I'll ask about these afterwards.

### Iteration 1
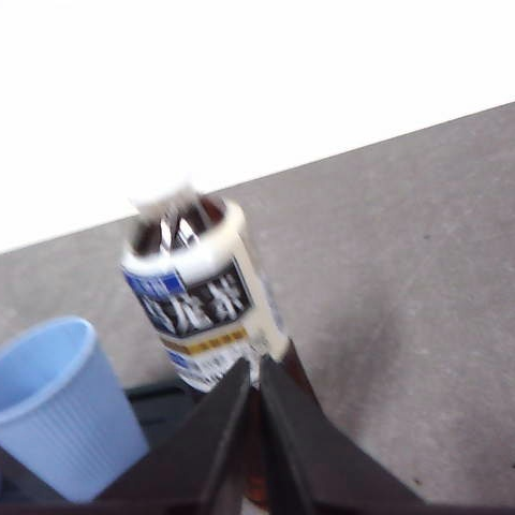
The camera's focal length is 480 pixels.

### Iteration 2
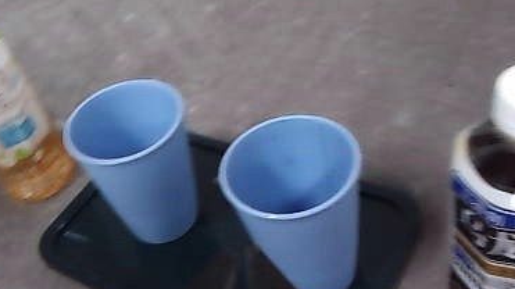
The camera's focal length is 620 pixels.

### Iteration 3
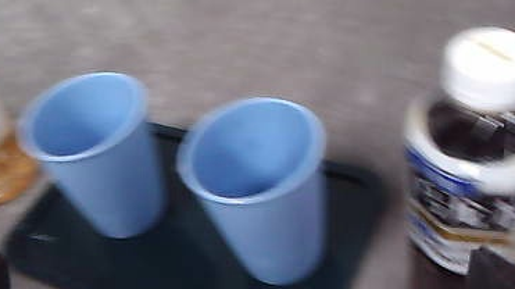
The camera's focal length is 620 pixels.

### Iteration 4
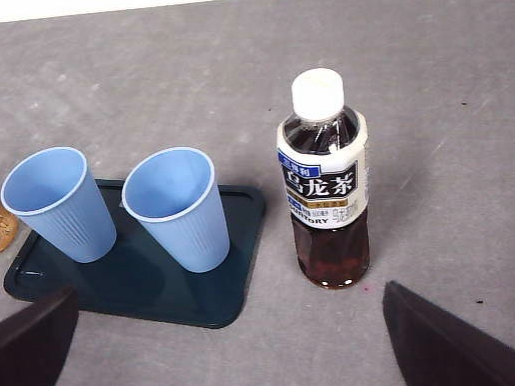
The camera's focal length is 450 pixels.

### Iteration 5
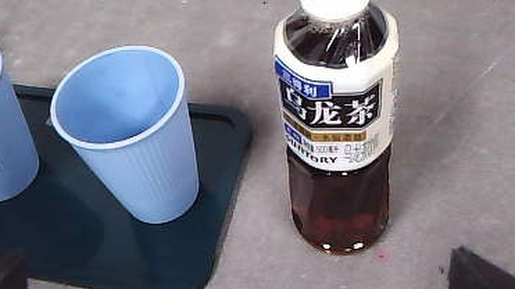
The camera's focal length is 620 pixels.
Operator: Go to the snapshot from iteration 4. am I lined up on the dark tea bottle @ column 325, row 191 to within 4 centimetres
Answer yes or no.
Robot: No.
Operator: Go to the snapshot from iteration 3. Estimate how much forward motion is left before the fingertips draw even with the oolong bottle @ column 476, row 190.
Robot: 12.3 centimetres from the fingertips.
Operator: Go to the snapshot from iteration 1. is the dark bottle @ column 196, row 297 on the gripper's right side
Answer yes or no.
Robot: No.
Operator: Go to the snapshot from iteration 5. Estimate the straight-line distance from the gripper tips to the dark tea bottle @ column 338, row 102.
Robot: The dark tea bottle @ column 338, row 102 is 17.5 centimetres away.
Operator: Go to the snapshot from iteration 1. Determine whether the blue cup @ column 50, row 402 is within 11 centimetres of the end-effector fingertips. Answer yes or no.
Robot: No.
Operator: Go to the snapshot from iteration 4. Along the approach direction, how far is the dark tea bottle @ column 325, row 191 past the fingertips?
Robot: The dark tea bottle @ column 325, row 191: 17.1 centimetres.
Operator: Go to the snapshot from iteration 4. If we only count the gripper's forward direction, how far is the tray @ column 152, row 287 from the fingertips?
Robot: I'd say 27.2 centimetres.
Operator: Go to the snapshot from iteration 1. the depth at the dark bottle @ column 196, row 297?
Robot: It's roughly 20.7 centimetres from the lens.
